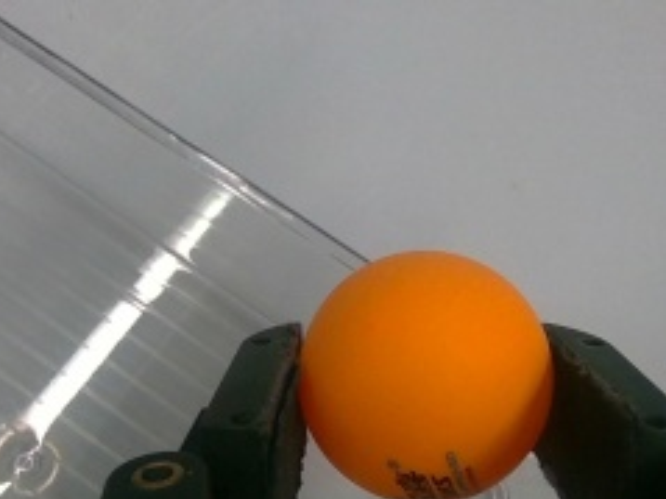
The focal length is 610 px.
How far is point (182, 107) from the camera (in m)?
0.22
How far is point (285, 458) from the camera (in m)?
0.08
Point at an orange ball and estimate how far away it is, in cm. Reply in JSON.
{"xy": [427, 363], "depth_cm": 7.1}
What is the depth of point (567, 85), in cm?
24.0
